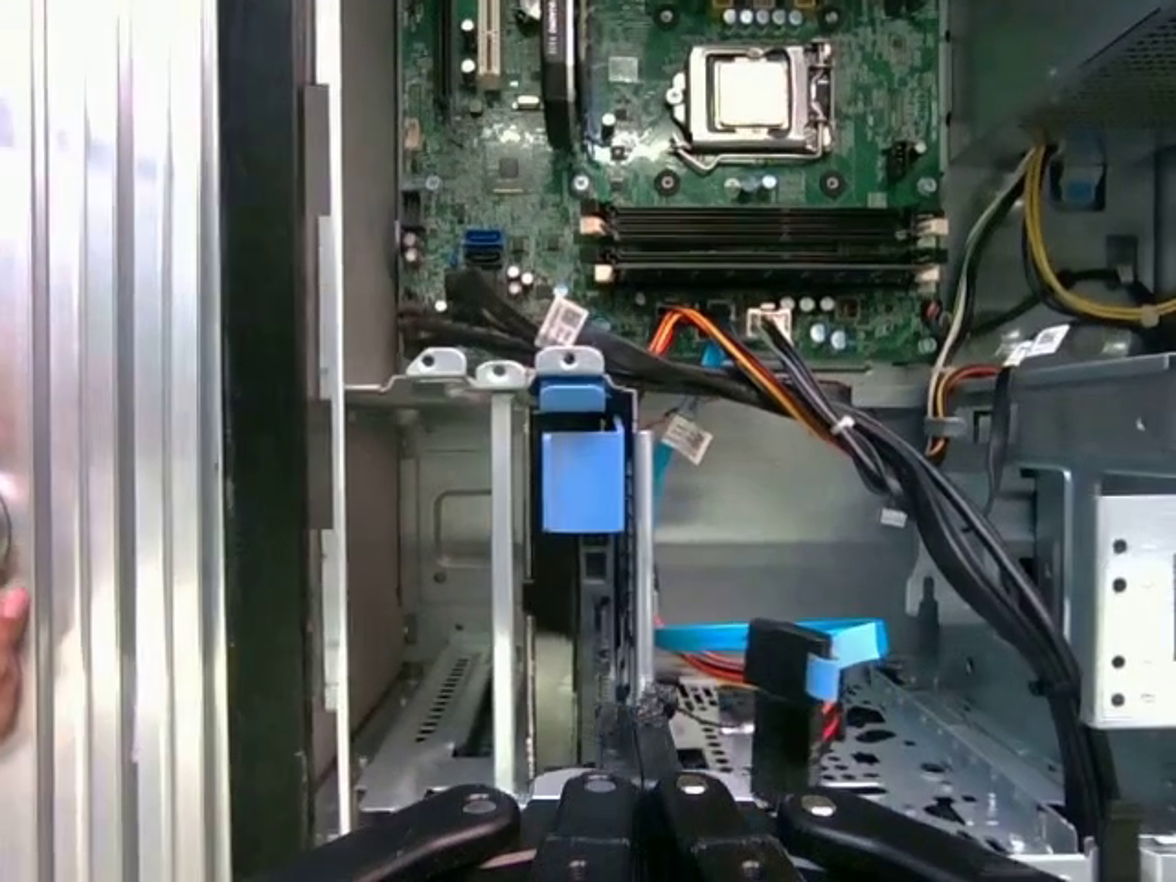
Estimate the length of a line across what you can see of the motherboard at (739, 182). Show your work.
Actual size ≈ 24.1 cm
Edge pixels: (407, 182), (939, 182)
Size in the image = 939 − 407 = 532 px
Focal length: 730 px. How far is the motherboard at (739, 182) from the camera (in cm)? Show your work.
Distance from the camera = focal length × actual size / size in the image = 730 × 24.1 / 532 = 33.1 cm
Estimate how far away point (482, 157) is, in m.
0.326
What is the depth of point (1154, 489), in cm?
20.9
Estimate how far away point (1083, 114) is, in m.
0.288
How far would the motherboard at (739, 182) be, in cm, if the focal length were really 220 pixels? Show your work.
Distance from the camera = focal length × actual size / size in the image = 220 × 24.1 / 532 = 10.0 cm
